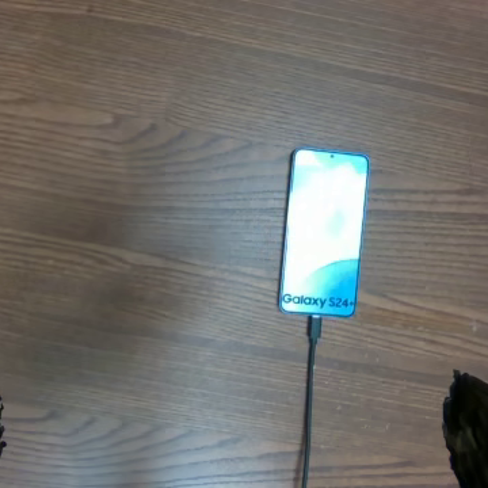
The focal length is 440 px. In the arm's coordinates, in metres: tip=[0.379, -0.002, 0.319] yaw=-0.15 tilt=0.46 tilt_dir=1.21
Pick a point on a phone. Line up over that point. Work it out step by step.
Phone: pixel (327, 194)
Where the gripper would land: (173, 279)
Error right in the image ≈ 0.147 m
Error up in the image ≈ 0.081 m
Image right, in the arm's axes = (cos(yaw), sin(yaw)) = (cos(-0.15), sin(-0.15)) = (0.989, -0.149)
Image up, in the arm's axes = (-sin(yaw), cos(yaw)) = (0.149, 0.989)
Move = error right × image right + error up × image up = 0.147 × (0.989, -0.149) + 0.081 × (0.149, 0.989) = (0.157, 0.058) m
Goal = tip + move = (0.379, -0.002) + (0.157, 0.058) = (0.536, 0.056) m
Distance to move = √(0.157² + 0.058²) = 0.167 m
Lined up already (within 0.02 m)? 0.167 ≥ 0.02, so no
